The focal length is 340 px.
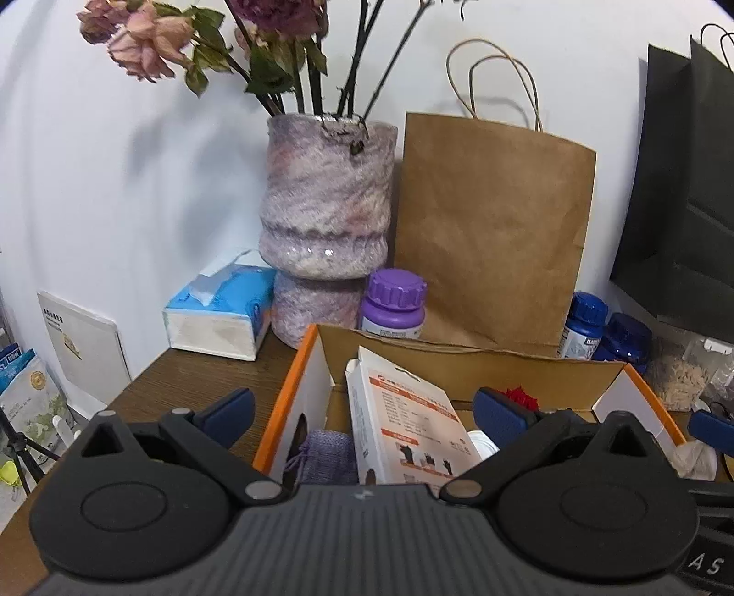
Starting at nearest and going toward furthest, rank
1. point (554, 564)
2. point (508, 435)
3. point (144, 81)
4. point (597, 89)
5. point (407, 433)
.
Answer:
point (554, 564) → point (508, 435) → point (407, 433) → point (597, 89) → point (144, 81)

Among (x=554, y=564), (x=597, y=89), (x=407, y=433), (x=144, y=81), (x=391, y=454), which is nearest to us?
(x=554, y=564)

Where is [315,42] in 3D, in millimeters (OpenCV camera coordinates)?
(-37, -199, 200)

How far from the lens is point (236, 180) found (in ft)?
1.354

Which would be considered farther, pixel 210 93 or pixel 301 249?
pixel 210 93

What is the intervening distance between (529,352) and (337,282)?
0.697 feet

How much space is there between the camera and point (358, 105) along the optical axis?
0.340 meters

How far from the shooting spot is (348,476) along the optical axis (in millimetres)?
202

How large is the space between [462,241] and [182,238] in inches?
16.03

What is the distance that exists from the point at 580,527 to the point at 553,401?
1.020 feet

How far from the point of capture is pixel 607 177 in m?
0.312

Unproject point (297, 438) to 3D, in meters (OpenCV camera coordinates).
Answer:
(-0.043, 0.085, 0.207)

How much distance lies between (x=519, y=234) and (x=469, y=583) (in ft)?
1.027

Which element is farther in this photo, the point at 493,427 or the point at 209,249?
the point at 209,249

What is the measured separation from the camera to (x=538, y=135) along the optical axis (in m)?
0.258

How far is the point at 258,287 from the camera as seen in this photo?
1.191 ft

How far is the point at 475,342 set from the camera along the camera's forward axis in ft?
1.141

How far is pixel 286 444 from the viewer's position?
18.6cm

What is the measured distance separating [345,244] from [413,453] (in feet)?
0.619

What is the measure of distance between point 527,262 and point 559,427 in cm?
25.8

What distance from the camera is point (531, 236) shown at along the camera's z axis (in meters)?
0.295

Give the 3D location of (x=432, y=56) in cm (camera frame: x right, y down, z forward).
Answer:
(7.5, -27.6, 30.0)

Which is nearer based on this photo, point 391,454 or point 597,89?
point 391,454
